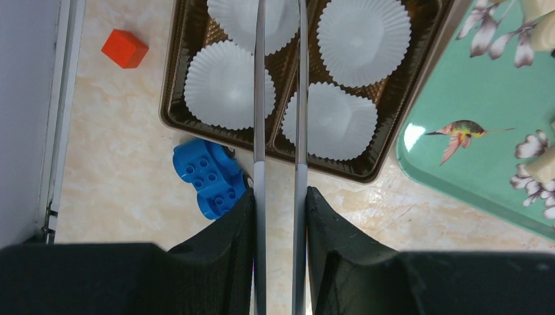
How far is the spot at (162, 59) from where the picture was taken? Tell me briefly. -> 284 millimeters.
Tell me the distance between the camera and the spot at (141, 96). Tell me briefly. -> Maybe 298 millimeters.
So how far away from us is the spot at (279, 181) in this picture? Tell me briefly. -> That's 318 millimeters.
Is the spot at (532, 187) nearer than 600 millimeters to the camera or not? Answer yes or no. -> Yes
